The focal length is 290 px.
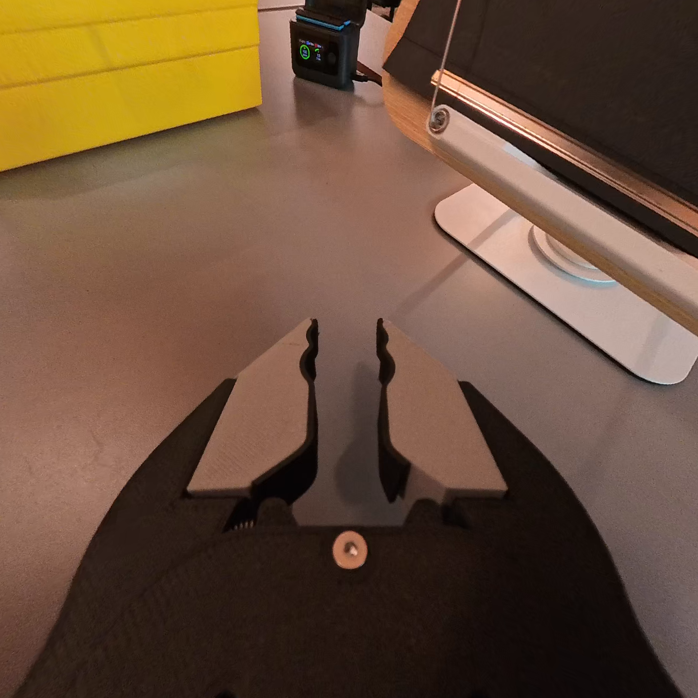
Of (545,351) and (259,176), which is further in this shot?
(259,176)

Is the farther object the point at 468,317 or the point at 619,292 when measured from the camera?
the point at 619,292

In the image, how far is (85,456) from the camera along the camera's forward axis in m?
0.149

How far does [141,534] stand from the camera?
55 millimetres

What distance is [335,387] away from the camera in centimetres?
18.0

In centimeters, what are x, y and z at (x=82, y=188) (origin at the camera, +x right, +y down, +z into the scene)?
(-22.0, -13.2, 24.2)

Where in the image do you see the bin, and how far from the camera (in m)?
[113,94], 0.243 m

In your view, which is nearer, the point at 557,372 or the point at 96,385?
the point at 96,385

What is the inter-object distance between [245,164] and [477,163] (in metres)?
0.223

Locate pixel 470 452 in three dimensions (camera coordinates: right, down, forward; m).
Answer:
(0.030, 0.025, 0.071)

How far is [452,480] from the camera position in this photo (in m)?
0.065

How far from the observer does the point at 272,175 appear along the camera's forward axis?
275 mm

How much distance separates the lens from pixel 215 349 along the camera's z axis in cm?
18.5

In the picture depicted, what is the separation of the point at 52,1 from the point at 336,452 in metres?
0.342

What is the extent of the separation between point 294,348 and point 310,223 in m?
0.176

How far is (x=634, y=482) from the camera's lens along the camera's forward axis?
0.169 m

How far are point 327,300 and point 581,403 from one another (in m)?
0.183

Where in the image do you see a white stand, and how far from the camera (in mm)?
(566, 294), 232 mm

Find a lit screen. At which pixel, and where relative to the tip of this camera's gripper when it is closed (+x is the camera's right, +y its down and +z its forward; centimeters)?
(321,56), offset (-3.3, -33.3, 19.5)

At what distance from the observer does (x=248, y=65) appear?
28.8cm
